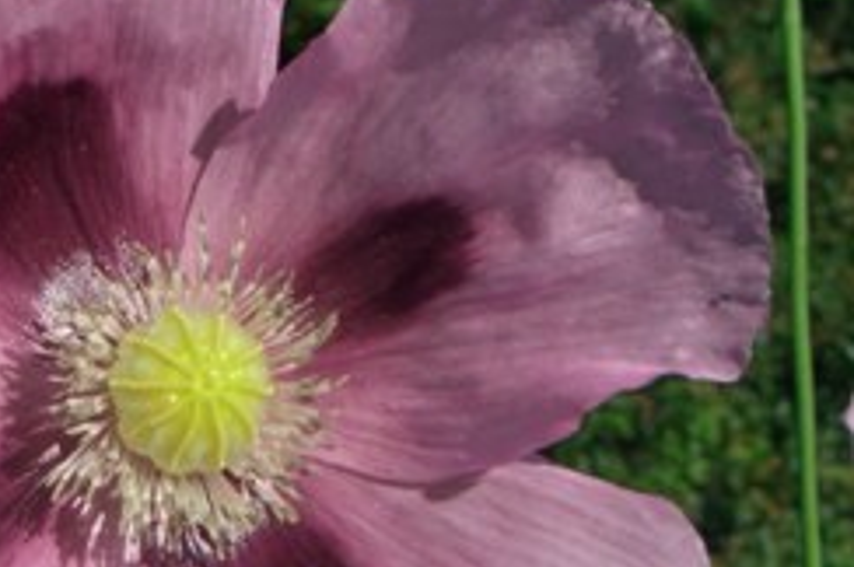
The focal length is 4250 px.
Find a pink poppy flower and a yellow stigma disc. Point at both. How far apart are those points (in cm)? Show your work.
Pink poppy flower: pixel (215, 400), depth ~ 41.5 cm
Yellow stigma disc: pixel (190, 390), depth ~ 41.6 cm
Offset across the image ~ 0.3 cm
Depth offset = 41.6 - 41.5 = 0.1 cm
Total distance = sqrt(offset across the image**2 + depth offset**2) = sqrt(0.3**2 + 0.1**2) = 0.3 cm
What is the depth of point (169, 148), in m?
0.41
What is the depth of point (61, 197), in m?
0.41
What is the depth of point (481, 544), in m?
0.40
